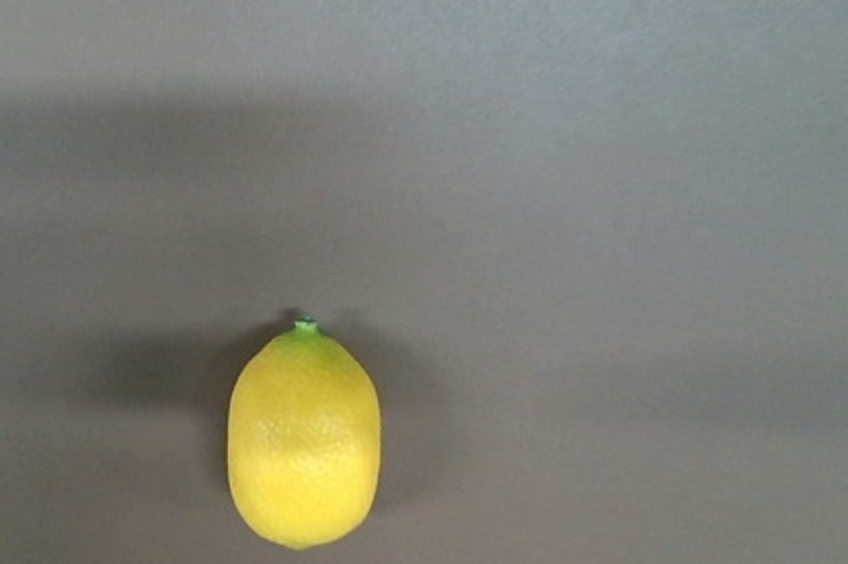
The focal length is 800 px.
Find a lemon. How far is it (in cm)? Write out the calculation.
Pixel: (304, 437)
Edge pixels: (303, 318), (303, 548)
Apparent size = 548 - 318 = 230 px
Real size: about 9.1 cm
Distance = focal length * real size / apparent size = 800 * 9.1 / 230 = 31.7 cm
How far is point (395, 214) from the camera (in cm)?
31.5
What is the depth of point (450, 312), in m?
0.33
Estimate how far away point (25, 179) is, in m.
0.32
